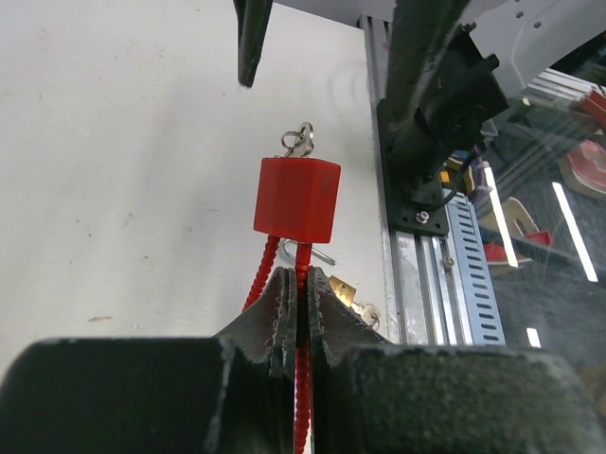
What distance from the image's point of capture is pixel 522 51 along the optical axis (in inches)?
11.87

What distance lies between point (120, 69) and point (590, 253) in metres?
0.60

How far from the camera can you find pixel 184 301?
0.29m

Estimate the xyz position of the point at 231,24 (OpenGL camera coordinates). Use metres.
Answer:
(-0.094, 0.272, -0.483)

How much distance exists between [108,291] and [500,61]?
1.205ft

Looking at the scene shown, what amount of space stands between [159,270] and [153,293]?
0.77 inches

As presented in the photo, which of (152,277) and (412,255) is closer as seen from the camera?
(152,277)

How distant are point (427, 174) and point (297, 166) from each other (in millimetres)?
317

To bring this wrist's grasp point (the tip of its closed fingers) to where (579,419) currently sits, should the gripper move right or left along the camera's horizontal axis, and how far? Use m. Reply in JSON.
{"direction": "right", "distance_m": 0.023}

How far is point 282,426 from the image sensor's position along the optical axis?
6.5cm

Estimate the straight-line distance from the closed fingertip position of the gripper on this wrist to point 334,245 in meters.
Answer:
0.21

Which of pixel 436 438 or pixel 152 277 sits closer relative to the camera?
pixel 436 438

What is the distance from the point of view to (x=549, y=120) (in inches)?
23.65

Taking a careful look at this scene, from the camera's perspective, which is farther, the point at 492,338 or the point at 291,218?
the point at 492,338

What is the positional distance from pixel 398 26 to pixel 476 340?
1.010 ft

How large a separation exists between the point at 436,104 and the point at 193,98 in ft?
0.82

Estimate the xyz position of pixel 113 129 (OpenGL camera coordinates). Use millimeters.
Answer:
(-182, 97, -352)

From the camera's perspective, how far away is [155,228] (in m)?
0.32

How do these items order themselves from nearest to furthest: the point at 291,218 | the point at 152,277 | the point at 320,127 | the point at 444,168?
the point at 291,218
the point at 152,277
the point at 320,127
the point at 444,168

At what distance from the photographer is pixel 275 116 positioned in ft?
1.38

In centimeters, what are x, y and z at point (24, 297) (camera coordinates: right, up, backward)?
(-19.9, -4.8, -26.1)

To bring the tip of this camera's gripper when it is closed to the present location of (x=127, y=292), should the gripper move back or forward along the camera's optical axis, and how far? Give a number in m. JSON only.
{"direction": "forward", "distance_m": 0.134}

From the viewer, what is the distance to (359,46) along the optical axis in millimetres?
542

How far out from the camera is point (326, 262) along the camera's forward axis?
0.35 metres

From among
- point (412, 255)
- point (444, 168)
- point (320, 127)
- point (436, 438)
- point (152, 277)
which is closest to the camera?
point (436, 438)

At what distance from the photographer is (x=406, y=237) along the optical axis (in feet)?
1.29

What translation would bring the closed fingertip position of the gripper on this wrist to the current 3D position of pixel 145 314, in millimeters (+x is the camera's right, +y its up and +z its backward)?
(-120, -45, -130)
